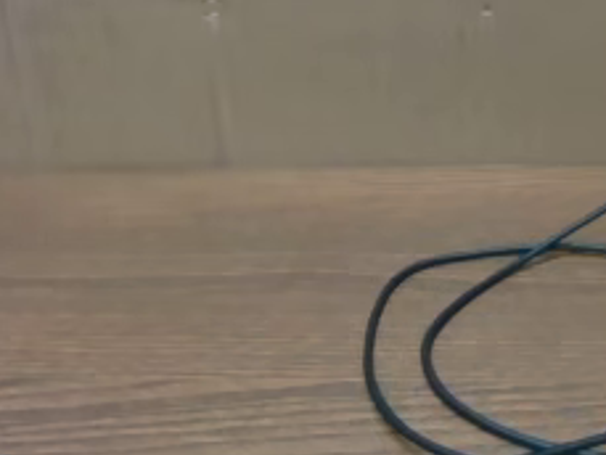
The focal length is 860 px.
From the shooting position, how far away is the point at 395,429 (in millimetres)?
376

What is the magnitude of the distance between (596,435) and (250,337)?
0.18 metres

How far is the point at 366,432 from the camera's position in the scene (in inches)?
14.90

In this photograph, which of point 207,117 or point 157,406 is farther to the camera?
point 207,117

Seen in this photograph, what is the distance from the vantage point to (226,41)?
2.023 feet

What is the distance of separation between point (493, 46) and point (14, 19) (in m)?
0.34

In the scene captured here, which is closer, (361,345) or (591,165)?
(361,345)

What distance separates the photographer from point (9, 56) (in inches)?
25.66

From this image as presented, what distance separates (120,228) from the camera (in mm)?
579

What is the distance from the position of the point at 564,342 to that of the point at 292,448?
14.6cm

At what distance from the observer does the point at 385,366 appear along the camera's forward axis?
420 mm

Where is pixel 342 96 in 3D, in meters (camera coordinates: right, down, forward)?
(0.030, -0.094, 0.619)

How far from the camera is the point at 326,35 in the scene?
601mm

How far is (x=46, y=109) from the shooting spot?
66.5 centimetres

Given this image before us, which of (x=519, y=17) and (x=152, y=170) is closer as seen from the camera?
(x=519, y=17)

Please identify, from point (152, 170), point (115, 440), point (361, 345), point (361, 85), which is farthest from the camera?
point (152, 170)

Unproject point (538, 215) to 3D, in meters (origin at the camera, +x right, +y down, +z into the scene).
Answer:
(0.153, -0.008, 0.544)

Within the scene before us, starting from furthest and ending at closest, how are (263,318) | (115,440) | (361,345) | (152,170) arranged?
1. (152,170)
2. (263,318)
3. (361,345)
4. (115,440)

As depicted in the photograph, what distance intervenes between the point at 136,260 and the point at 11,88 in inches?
8.12

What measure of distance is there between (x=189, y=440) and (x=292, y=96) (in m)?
0.31

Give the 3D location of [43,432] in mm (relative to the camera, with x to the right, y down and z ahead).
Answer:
(-113, 91, 405)

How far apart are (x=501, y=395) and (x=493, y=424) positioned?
0.077 ft

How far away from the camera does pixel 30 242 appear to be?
0.57 m
